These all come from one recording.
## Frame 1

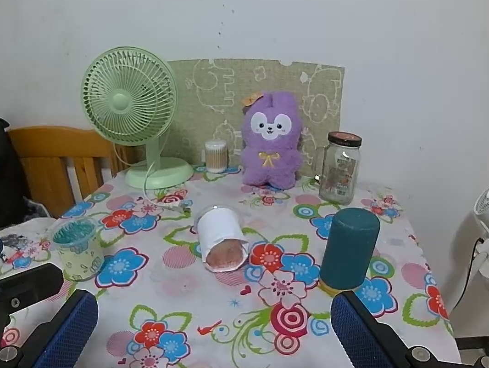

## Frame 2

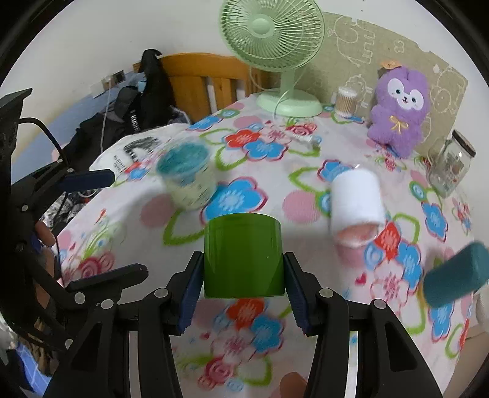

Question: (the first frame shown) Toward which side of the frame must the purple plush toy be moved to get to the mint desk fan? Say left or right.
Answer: Left

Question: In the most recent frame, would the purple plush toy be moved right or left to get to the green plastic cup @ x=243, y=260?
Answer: Left

